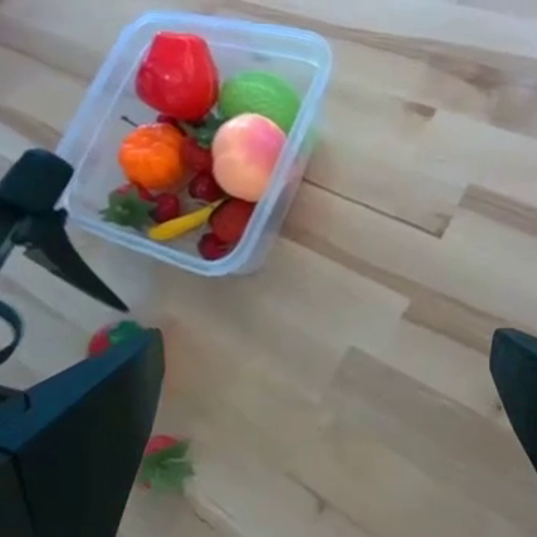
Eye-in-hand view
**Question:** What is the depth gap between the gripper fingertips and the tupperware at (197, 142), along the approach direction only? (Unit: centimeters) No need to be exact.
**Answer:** Roughly 27 cm.

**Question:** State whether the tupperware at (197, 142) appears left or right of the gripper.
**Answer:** I'm going with left.

